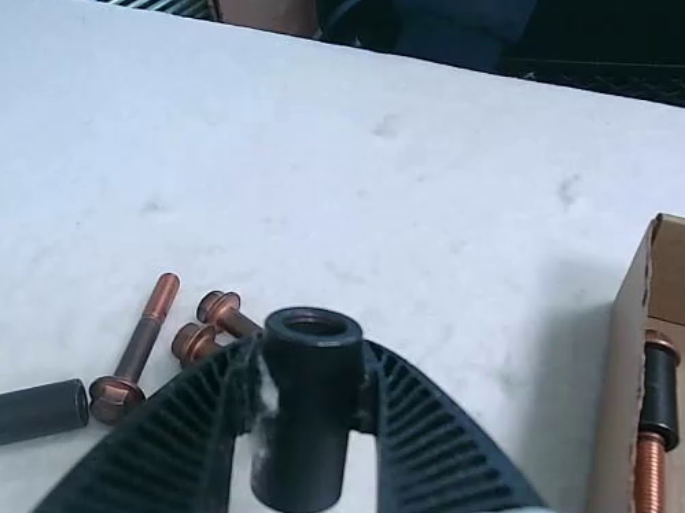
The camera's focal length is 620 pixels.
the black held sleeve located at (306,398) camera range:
12.2 centimeters
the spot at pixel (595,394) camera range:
24.0 centimeters
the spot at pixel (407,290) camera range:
27.8 centimeters
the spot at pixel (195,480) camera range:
9.1 centimeters
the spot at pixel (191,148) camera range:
35.9 centimeters
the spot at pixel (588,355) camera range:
25.4 centimeters
